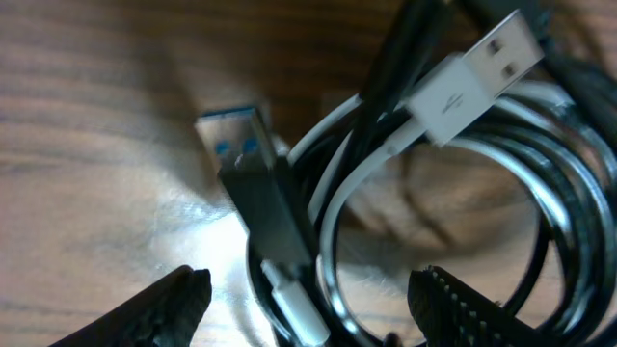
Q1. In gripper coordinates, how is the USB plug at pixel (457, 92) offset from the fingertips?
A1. Go 3.9 cm right, 5.6 cm up and 1.1 cm forward.

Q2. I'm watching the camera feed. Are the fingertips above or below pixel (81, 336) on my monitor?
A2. The fingertips appear above pixel (81, 336) in the image.

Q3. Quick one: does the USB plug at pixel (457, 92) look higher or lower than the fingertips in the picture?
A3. In the picture, the USB plug at pixel (457, 92) appears higher than the fingertips.

